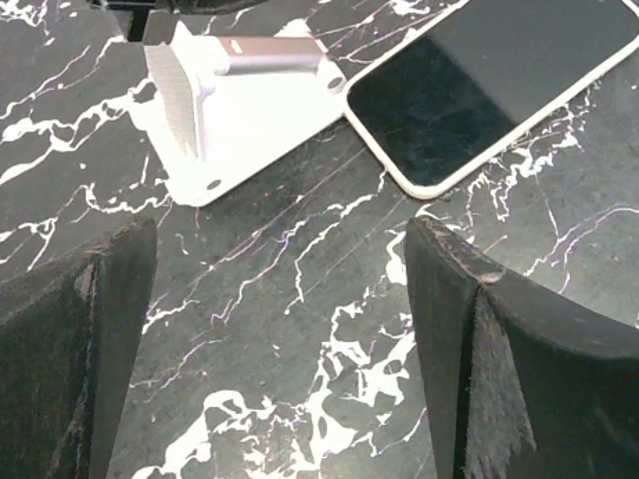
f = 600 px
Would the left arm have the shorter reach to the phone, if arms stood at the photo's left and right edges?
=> No
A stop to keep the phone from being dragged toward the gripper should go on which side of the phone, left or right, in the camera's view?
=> Left
